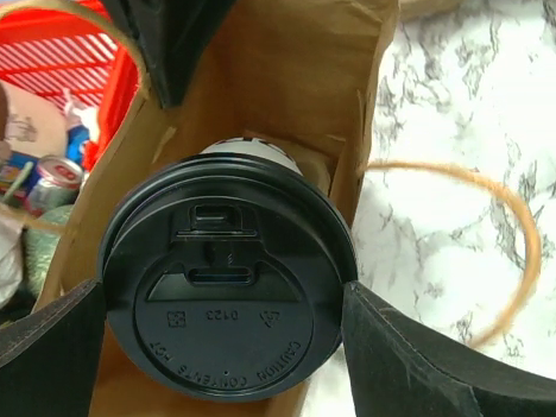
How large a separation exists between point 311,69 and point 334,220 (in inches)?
6.23

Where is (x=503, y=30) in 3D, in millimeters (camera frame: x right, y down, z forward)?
(240, -190, 523)

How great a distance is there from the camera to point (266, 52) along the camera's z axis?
27.7cm

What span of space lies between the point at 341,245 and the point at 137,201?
0.064 m

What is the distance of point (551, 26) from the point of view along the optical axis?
506 millimetres

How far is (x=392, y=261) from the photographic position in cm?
49.4

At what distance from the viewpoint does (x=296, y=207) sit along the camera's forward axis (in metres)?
0.140

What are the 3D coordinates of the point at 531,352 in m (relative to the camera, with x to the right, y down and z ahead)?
(0.229, 0.130, 0.428)

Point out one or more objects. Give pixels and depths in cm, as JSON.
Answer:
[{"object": "takeout coffee", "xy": [227, 295], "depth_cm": 14.2}, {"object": "brown paper bag", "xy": [308, 75], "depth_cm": 28.3}]

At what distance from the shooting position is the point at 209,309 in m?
0.144

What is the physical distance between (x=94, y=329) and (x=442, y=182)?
439 mm

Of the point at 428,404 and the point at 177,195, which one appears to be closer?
the point at 428,404

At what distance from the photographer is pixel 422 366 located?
0.082m

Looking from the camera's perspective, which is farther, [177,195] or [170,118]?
[170,118]

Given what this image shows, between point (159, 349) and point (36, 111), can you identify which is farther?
point (36, 111)

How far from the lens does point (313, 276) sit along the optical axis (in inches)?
5.54

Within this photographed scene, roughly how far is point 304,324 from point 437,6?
1.551ft

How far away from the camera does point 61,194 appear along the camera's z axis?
51.4 cm
